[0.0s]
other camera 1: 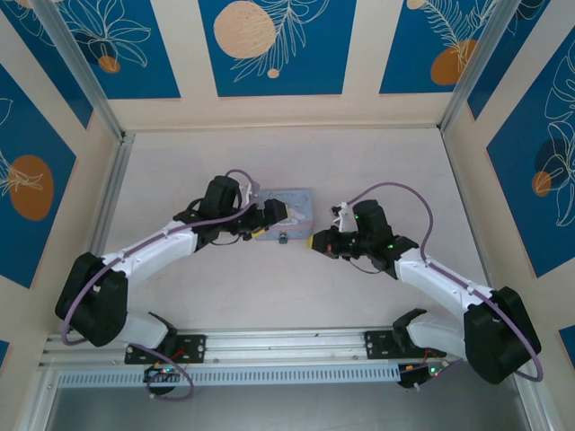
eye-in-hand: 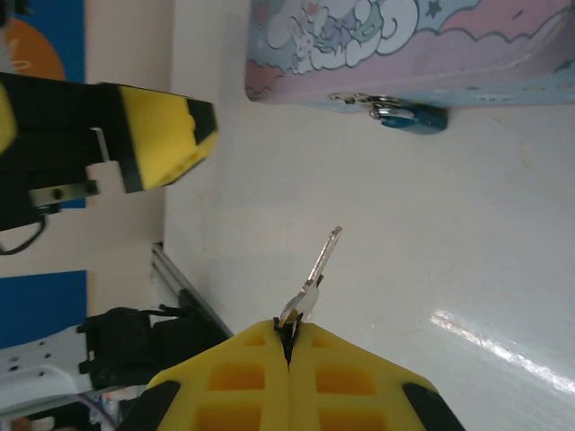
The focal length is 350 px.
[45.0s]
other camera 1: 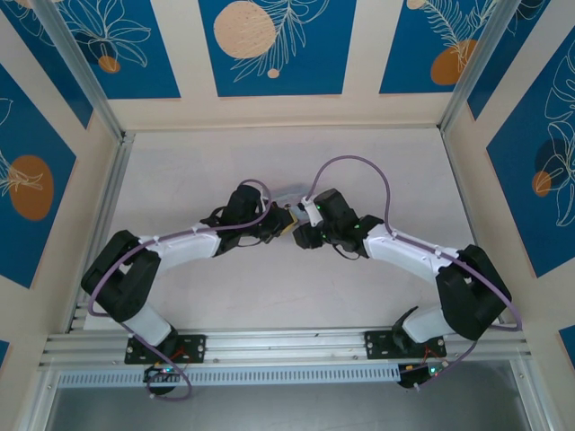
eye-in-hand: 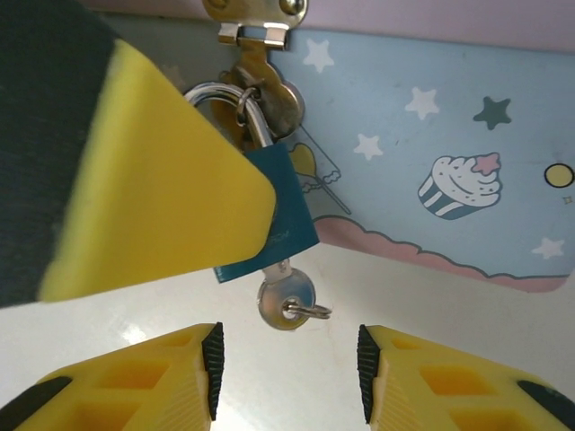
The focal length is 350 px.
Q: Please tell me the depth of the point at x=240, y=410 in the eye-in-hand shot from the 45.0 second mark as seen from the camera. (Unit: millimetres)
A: The scene depth at the point at x=240, y=410 in the eye-in-hand shot from the 45.0 second mark is 179 mm.
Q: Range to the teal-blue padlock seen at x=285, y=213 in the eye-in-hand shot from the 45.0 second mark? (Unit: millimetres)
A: Along the camera's viewing axis, the teal-blue padlock seen at x=285, y=213 in the eye-in-hand shot from the 45.0 second mark is 77 mm out.
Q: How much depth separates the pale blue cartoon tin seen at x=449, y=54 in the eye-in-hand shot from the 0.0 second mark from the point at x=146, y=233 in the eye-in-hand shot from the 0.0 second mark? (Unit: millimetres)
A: The difference in camera distance, the point at x=146, y=233 in the eye-in-hand shot from the 0.0 second mark minus the pale blue cartoon tin seen at x=449, y=54 in the eye-in-hand shot from the 0.0 second mark, is 623 mm.
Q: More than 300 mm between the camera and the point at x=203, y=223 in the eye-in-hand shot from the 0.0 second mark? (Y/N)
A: Y
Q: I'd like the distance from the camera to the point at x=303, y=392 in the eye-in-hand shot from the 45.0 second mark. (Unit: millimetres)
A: Along the camera's viewing axis, the point at x=303, y=392 in the eye-in-hand shot from the 45.0 second mark is 175 mm out.
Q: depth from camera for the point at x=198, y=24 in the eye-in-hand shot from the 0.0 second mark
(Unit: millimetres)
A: Relative to the camera, the point at x=198, y=24 in the eye-in-hand shot from the 0.0 second mark sits at a depth of 503 mm.
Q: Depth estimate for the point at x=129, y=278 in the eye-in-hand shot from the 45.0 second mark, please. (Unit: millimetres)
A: Measured from the camera, the point at x=129, y=278 in the eye-in-hand shot from the 45.0 second mark is 49 mm away.
